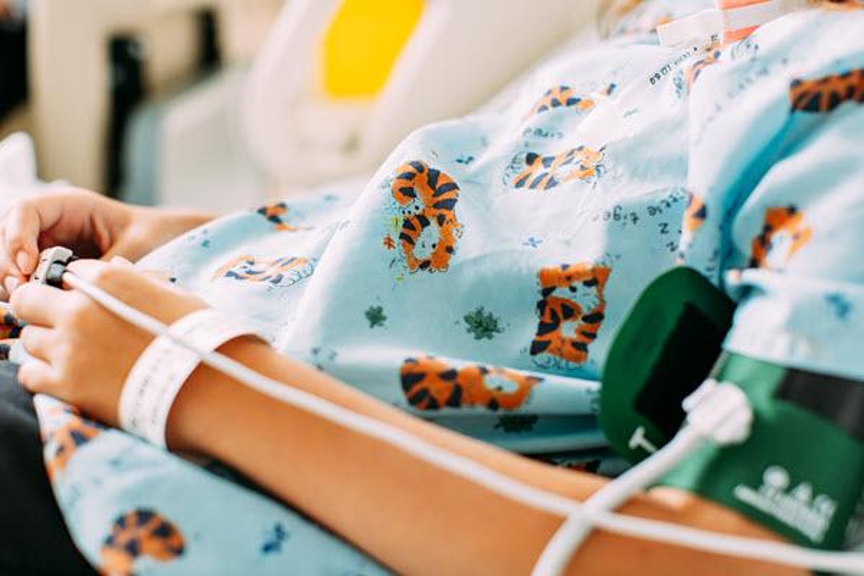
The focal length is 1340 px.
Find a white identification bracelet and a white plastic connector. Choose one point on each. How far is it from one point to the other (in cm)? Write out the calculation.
White identification bracelet: at (172, 370), depth ~ 49.9 cm
White plastic connector: at (719, 412), depth ~ 47.1 cm
Offset across the image ~ 19.8 cm
Depth offset = 49.9 - 47.1 = 2.8 cm
Total distance = sqrt(offset across the image**2 + depth offset**2) = sqrt(19.8**2 + 2.8**2) = 20.0 cm
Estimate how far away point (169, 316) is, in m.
0.523
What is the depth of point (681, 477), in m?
0.477
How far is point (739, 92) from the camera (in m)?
0.537
